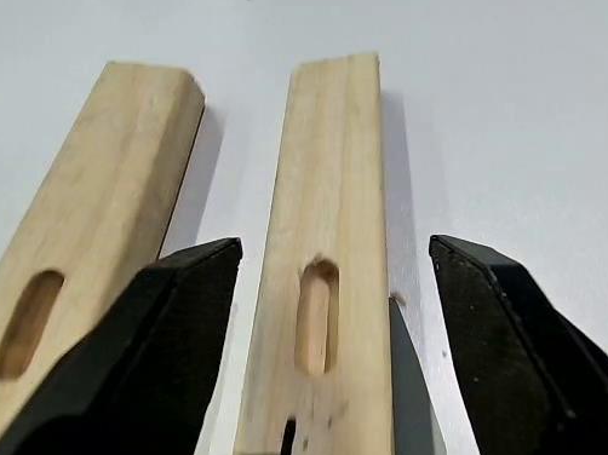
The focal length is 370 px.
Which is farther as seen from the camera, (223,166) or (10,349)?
(223,166)

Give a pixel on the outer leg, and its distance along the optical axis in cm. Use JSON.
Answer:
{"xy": [325, 281], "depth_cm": 11.0}

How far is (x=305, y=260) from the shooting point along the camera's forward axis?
110 millimetres

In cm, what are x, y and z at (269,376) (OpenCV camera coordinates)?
(-0.9, 3.8, 9.5)

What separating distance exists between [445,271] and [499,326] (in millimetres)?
29

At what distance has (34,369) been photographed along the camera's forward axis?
103 mm

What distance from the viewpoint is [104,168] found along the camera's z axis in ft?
0.445

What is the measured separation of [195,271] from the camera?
80 mm

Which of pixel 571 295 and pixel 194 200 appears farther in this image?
pixel 194 200

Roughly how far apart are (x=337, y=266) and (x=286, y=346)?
27 mm

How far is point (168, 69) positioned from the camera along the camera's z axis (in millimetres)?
156

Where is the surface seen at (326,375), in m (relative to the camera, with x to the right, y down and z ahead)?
(0.006, 0.037, 0.092)

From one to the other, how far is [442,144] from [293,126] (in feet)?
0.211

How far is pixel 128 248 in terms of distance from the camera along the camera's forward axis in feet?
0.400

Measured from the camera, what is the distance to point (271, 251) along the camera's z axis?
0.115 m

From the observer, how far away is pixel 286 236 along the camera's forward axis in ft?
0.381

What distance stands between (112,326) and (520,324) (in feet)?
0.222
